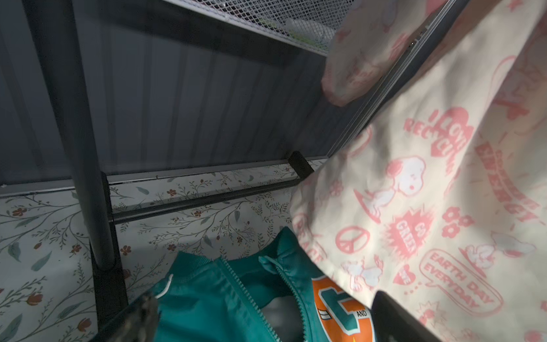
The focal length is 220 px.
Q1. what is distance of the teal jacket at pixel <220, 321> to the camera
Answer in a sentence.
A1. Relative to the camera, the teal jacket at pixel <220, 321> sits at a depth of 20.8 cm.

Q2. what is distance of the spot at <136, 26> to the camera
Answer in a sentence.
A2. Relative to the camera, the spot at <136, 26> sits at a depth of 32.5 cm.

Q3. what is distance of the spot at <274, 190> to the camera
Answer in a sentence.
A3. Relative to the camera, the spot at <274, 190> sits at a depth of 63.1 cm.

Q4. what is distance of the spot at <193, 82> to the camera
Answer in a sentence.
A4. Relative to the camera, the spot at <193, 82> sits at a depth of 43.2 cm.

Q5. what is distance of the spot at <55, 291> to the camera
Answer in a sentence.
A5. Relative to the camera, the spot at <55, 291> sits at a depth of 29.2 cm.

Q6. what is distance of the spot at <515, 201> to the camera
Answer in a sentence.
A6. Relative to the camera, the spot at <515, 201> sits at a depth of 18.7 cm.

